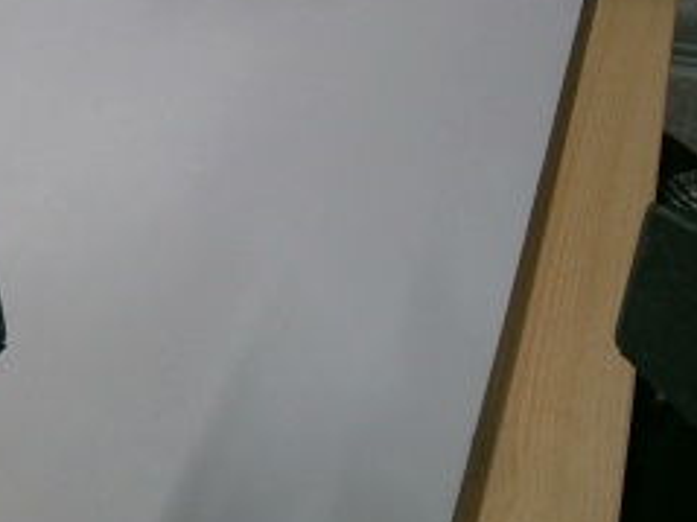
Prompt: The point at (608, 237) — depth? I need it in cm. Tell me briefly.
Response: Approximately 19.3 centimetres.

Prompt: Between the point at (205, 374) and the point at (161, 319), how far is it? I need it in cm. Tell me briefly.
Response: It comes to 2.1 centimetres.

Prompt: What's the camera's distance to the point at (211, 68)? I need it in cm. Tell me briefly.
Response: That's 22.1 centimetres.

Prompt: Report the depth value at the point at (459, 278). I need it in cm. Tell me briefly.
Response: 17.0 centimetres, roughly.

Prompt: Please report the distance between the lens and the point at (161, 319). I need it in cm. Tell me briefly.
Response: Roughly 16.1 centimetres.

